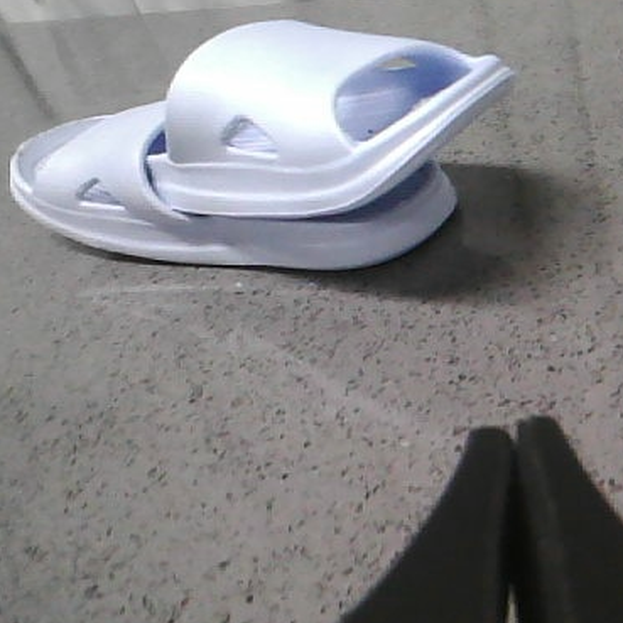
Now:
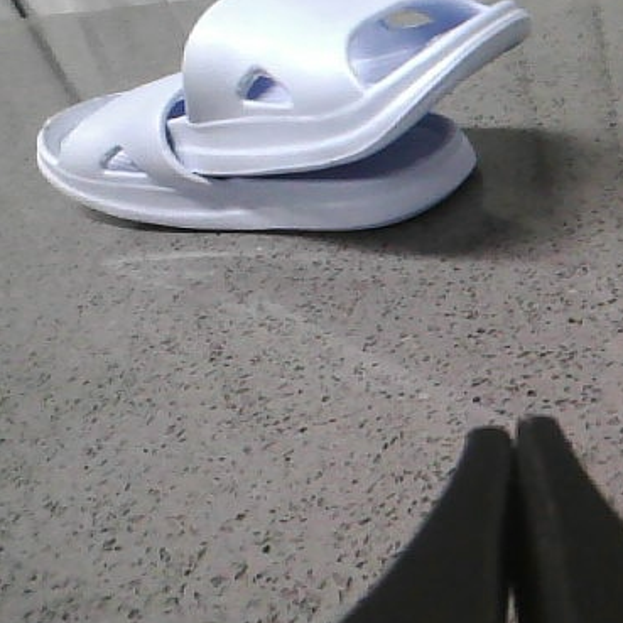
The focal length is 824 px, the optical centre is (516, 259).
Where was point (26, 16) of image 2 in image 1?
out of view
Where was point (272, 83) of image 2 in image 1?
[258, 133]
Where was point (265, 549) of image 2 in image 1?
[249, 599]
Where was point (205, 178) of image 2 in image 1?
[184, 215]
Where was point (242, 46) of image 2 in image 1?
[228, 95]
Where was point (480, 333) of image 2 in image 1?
[461, 379]
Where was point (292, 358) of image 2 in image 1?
[274, 401]
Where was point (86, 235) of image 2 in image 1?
[62, 263]
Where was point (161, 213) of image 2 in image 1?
[138, 245]
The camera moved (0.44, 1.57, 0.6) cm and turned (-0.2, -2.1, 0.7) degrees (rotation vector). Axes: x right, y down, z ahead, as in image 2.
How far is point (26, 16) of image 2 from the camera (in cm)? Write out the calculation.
Same point in image 1: out of view, so can't triangulate
Depth ≈ 94.3 cm
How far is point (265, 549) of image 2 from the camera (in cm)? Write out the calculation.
Same point in image 1: (249, 599)
Lens distortion: small
Without the rotation = (249, 599) rotated by (0.2, 2.1, -0.7) degrees = (286, 595)
Disparity in y = 595 - 549 = 46 px
Pixels from centre = 595 - 259 = 336 px
Depth = (focal length * move down - pixels from centre * move ahead) / disparity = (824 * 1.57 - 336 * 0.6) / 46 = (1293.68 - 201.6) / 46 = 1092.08 / 46 = 23.7 cm
